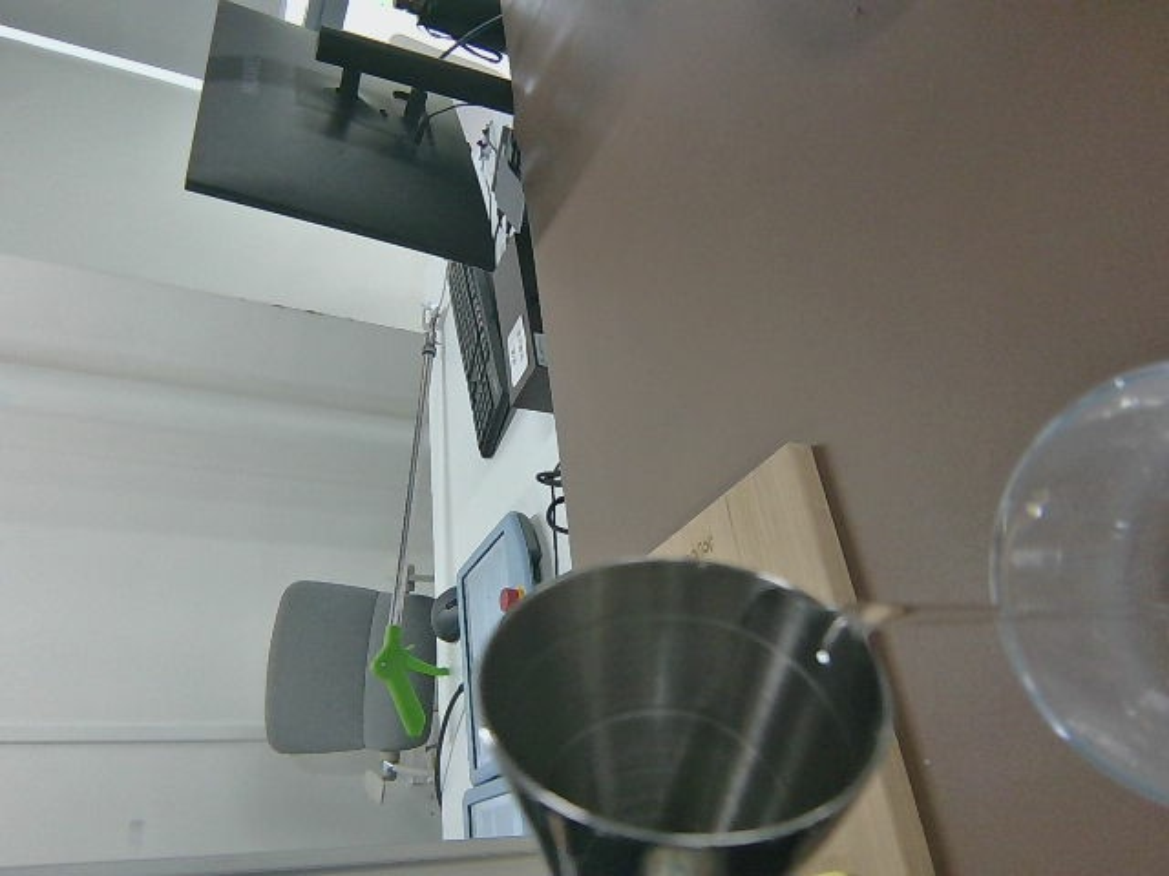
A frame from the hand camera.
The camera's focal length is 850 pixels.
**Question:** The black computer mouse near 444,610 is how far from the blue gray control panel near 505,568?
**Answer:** 10.1 inches.

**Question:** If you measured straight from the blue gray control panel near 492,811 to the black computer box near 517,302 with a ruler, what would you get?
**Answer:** 24.2 inches.

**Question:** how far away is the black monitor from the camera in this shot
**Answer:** 36.5 inches.

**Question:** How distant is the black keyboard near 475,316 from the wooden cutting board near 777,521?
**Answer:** 36.4 inches.

